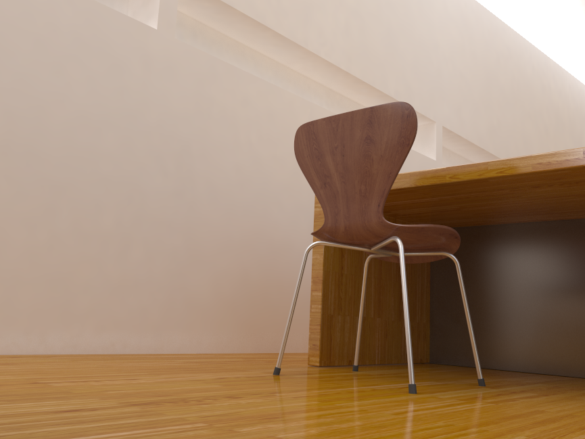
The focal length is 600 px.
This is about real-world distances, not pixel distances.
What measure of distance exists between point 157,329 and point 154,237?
337 millimetres

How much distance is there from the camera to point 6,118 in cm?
181

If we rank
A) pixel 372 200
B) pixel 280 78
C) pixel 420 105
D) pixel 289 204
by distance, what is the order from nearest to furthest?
pixel 372 200
pixel 289 204
pixel 280 78
pixel 420 105

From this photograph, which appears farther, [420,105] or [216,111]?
[420,105]

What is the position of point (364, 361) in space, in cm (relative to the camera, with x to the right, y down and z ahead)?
(25, 50, 213)

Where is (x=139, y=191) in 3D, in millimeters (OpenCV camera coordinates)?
(-553, -103, 2158)

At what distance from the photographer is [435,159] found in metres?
3.90

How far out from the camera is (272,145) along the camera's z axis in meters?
2.71

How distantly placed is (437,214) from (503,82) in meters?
3.08

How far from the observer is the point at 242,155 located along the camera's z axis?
2.57 metres

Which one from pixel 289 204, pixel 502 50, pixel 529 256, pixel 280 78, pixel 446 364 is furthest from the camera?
pixel 502 50

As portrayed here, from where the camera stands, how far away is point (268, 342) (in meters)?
2.60

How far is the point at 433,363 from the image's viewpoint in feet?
8.16

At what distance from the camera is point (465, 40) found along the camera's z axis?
4.37 m

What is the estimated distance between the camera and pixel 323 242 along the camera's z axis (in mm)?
1635

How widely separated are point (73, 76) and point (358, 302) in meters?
1.24

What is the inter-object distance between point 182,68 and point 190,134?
26 cm

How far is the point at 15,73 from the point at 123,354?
984mm

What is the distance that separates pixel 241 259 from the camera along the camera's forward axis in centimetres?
252

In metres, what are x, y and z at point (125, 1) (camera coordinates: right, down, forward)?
(-0.68, -0.89, 2.43)

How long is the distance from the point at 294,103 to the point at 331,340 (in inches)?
50.8

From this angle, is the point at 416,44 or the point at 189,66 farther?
the point at 416,44

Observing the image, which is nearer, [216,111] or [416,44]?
[216,111]
